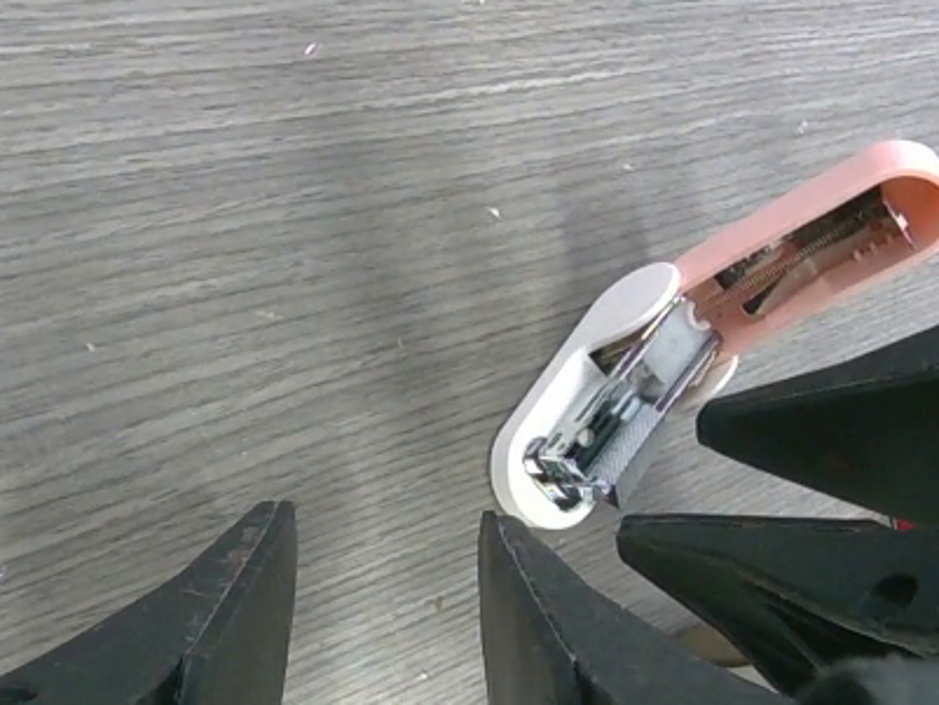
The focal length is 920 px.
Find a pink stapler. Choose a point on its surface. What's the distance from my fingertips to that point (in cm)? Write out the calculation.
Where the fingertips would meet: pixel (382, 525), depth ≈ 14.9 cm
Pink stapler: pixel (663, 336), depth ≈ 20.8 cm
Forward = object depth - fingertip depth = 20.8 - 14.9 = 5.9 cm
Right of the fingertips ≈ 6.3 cm
Down from the fingertips ≈ -3.6 cm
Distance = sqrt(forward^2 + right^2 + down^2) = sqrt(5.9^2 + 6.3^2 + (-3.6)^2) = 9.4 cm
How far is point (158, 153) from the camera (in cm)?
17.3
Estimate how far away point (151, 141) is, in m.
0.173
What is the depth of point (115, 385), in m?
0.168
